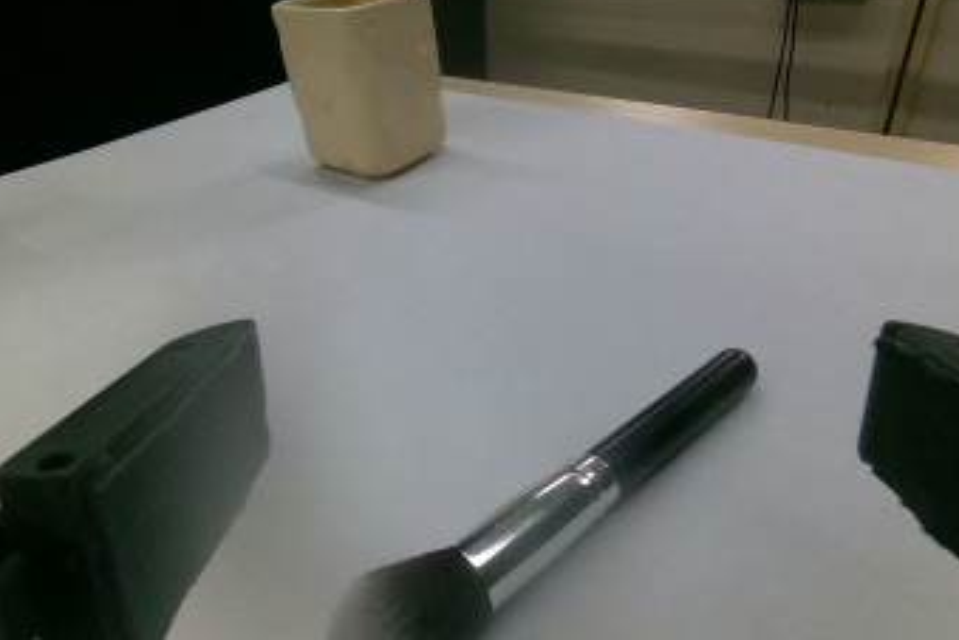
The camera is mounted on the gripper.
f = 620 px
- From the camera's viewpoint, should the handle be moved left or right to close the sideways gap to the beige cup?
- left
- If this photo were flipped top-to-bottom, would the handle be to the left or right of the beige cup?
- right
- Would the beige cup need a longer hook than the handle to pull it in to the camera?
- yes
- Which of the beige cup or the handle could a straight wire from the camera reach only using the longer length?
- the beige cup
